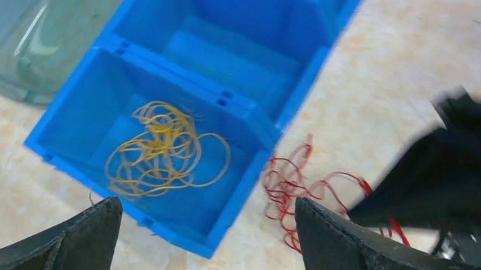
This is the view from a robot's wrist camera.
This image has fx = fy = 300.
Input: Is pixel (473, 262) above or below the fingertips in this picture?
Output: below
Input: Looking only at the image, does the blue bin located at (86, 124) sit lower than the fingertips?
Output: no
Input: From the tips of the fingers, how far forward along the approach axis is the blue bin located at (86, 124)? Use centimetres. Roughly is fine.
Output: 21
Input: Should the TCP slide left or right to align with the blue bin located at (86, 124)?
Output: left
